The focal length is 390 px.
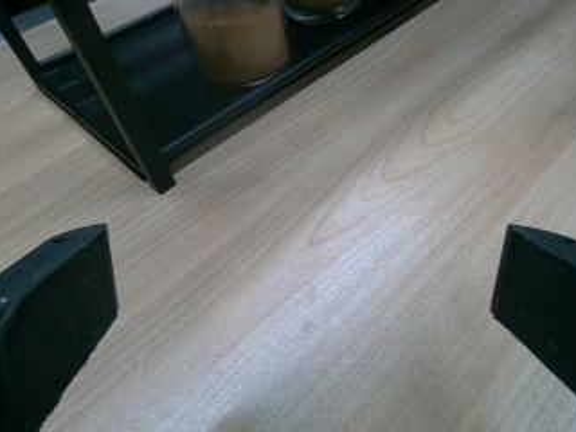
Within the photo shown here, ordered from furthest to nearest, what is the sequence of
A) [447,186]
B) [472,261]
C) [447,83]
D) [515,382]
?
1. [447,83]
2. [447,186]
3. [472,261]
4. [515,382]

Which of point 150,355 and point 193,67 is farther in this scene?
point 193,67

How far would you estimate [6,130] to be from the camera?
229mm

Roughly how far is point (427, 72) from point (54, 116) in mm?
218

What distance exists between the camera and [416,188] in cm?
14.8

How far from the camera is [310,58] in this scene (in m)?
0.207

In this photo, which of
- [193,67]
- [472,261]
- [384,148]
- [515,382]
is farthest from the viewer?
[193,67]

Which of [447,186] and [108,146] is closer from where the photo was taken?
[447,186]

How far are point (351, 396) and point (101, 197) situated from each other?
0.135m

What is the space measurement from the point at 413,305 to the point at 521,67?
148 mm

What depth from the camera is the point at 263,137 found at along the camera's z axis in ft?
0.613

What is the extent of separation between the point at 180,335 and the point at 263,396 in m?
0.033

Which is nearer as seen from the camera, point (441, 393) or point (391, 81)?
point (441, 393)

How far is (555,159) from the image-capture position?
147mm

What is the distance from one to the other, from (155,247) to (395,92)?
0.448 ft

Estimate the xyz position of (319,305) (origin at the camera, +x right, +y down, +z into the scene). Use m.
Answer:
(0.009, 0.027, 0.118)

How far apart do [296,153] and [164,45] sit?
14.9 cm

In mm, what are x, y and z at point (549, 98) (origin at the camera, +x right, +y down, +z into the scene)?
(112, -50, 174)

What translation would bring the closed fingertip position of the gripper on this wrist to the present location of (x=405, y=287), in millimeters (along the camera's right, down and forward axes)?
(33, 13, 5)

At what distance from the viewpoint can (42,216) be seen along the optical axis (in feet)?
0.547

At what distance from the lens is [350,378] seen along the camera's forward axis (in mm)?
101

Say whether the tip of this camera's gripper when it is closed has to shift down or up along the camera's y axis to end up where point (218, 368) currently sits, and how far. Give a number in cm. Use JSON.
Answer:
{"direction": "down", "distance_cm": 3.5}

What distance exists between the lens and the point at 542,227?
0.416ft

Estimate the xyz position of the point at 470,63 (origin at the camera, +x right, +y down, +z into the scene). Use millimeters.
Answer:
(93, -78, 206)

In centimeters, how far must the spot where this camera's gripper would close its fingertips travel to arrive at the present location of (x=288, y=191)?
4.6

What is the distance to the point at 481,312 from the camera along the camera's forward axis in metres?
0.110

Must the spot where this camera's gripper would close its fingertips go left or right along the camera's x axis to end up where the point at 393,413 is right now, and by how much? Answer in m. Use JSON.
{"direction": "right", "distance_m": 0.023}
